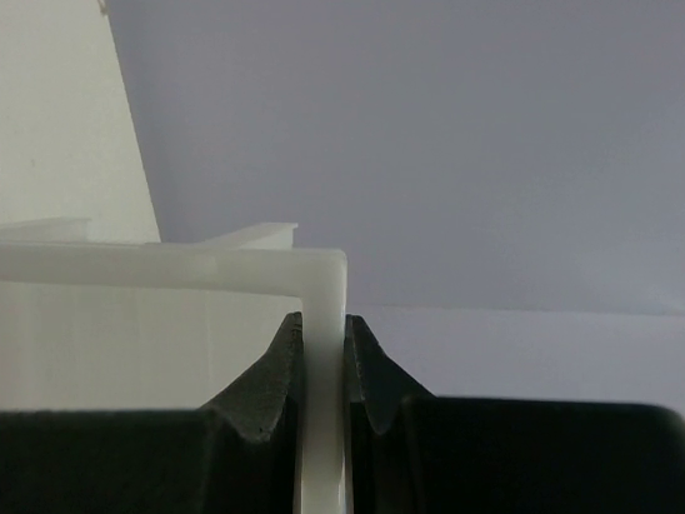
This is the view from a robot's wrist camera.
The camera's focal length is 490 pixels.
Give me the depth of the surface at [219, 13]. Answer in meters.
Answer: 0.397 m
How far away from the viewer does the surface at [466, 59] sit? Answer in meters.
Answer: 0.444 m
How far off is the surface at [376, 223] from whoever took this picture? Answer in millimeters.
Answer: 591 mm
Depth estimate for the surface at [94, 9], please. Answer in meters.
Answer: 0.321 m
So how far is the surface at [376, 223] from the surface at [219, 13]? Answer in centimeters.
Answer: 28.9 cm
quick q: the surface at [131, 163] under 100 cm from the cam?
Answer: yes
